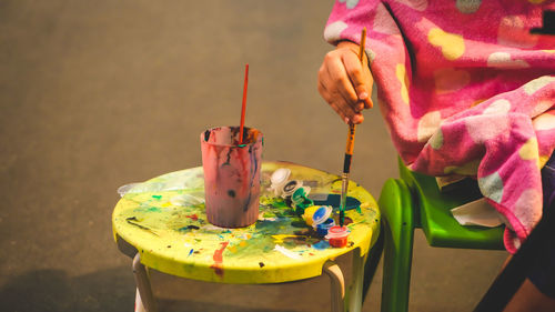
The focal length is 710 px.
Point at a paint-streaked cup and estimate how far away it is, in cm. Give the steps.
Pixel: (231, 175)
Edges: (231, 127), (232, 227)
Size in the image = sqrt((232 - 231)**2 + (227 - 127)**2) = 100 px
True size ~ 12.0 cm
Depth = focal length * true size / size in the image = 710 * 12.0 / 100 = 85.2 cm
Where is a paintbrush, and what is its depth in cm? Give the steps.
Pixel: (349, 148)
Edges: (340, 225), (364, 28)
Size in the image = sqrt((364 - 340)**2 + (225 - 28)**2) = 198 px
True size ~ 24.3 cm
Depth = focal length * true size / size in the image = 710 * 24.3 / 198 = 87.1 cm
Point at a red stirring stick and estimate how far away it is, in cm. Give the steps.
Pixel: (243, 104)
Edges: (240, 143), (246, 64)
Size in the image = sqrt((246 - 240)**2 + (143 - 64)**2) = 79 px
True size ~ 9.4 cm
Depth = focal length * true size / size in the image = 710 * 9.4 / 79 = 84.5 cm
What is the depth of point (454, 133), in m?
0.859
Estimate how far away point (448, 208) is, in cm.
91.2
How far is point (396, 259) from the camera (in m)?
0.913
